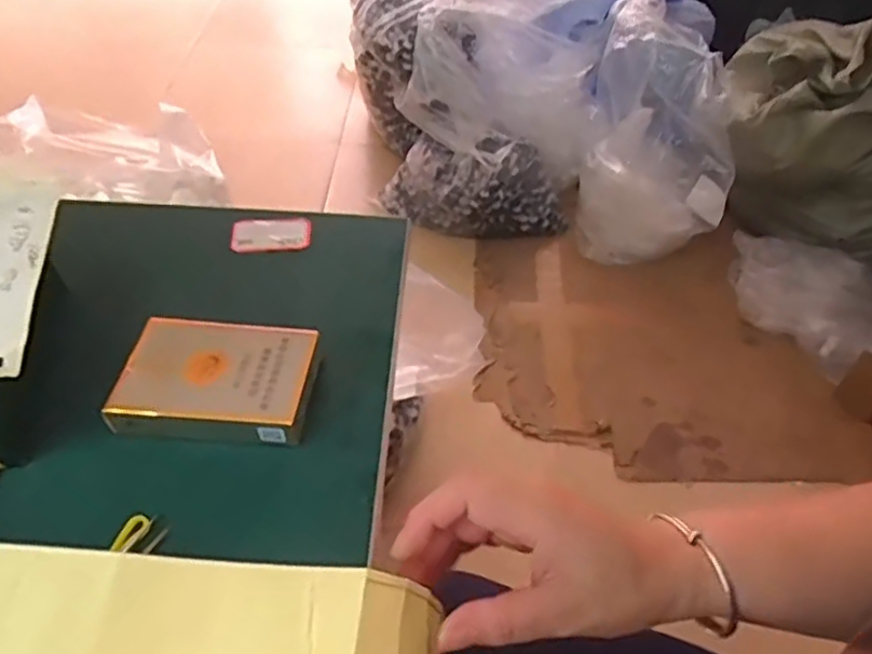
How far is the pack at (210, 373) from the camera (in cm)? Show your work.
Edges: (120, 373), (311, 389)
Physical size ≈ 9.8 cm
Size in pixels = √((311 − 120)² + (389 − 373)²) = 192 px
Focal length ≈ 660 px
Distance from the camera = focal length × physical size ÷ size in pixels = 660 × 9.8 ÷ 192 = 33.7 cm
